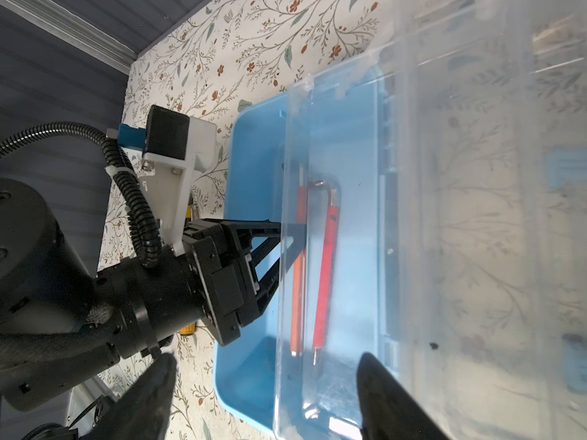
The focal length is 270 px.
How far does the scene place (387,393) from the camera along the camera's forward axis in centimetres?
7.6

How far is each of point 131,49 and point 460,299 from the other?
2.875 ft

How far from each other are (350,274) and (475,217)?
105 millimetres

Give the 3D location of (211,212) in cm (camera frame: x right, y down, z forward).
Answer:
(-12.6, -1.1, 39.4)

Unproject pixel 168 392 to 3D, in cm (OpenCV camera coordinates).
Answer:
(-4.2, 5.4, 8.6)

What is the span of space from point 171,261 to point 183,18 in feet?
1.89

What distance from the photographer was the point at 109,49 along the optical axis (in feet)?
2.10

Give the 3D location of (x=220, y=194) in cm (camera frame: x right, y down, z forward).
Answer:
(-11.1, -3.6, 38.7)

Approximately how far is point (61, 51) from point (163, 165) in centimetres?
71.5

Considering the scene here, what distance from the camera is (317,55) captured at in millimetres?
318

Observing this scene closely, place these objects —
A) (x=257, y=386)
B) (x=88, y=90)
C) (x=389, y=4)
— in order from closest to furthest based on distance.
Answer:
1. (x=257, y=386)
2. (x=389, y=4)
3. (x=88, y=90)

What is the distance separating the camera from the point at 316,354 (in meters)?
0.26

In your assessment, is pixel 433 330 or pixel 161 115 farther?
pixel 433 330

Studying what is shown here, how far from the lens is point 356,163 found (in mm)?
269

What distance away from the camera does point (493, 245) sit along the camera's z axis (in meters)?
0.21

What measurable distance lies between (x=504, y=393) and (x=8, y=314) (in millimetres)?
275

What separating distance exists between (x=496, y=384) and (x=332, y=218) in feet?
0.54

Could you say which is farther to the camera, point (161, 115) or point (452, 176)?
point (452, 176)

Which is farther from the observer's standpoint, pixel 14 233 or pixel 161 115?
pixel 161 115

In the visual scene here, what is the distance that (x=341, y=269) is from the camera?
10.34 inches

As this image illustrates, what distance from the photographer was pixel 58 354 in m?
0.12

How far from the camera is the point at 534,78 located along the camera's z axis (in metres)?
0.21

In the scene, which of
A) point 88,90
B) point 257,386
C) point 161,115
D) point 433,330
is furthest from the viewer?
point 88,90
